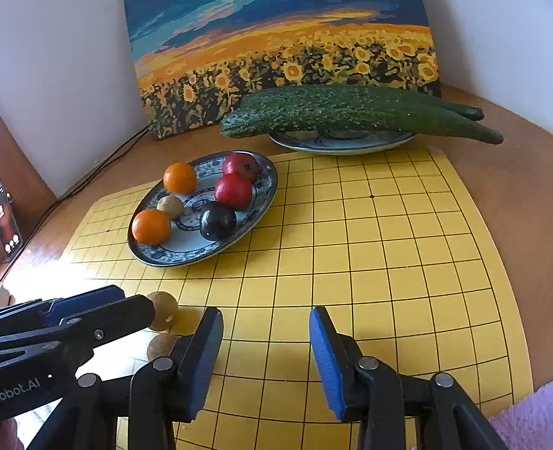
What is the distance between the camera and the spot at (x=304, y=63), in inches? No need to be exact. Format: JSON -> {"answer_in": 13}
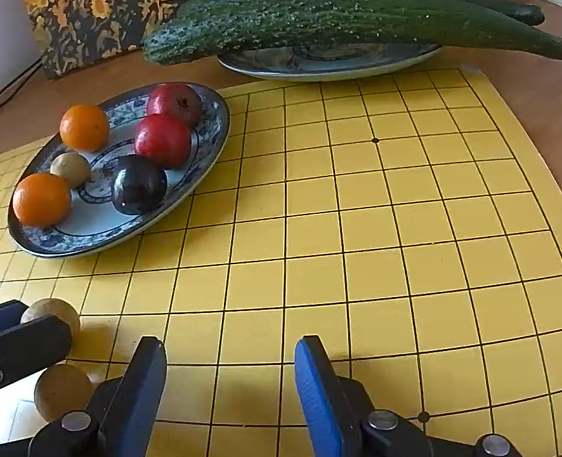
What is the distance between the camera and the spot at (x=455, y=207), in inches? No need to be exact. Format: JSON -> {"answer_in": 6}
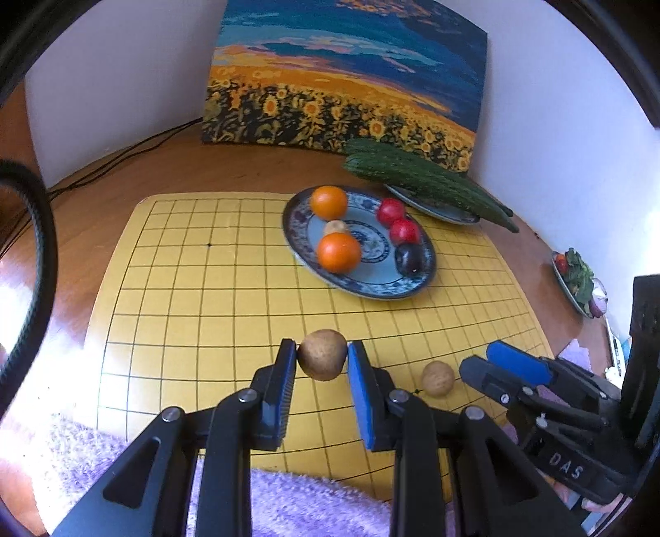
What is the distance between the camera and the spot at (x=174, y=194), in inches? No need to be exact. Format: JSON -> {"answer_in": 9}
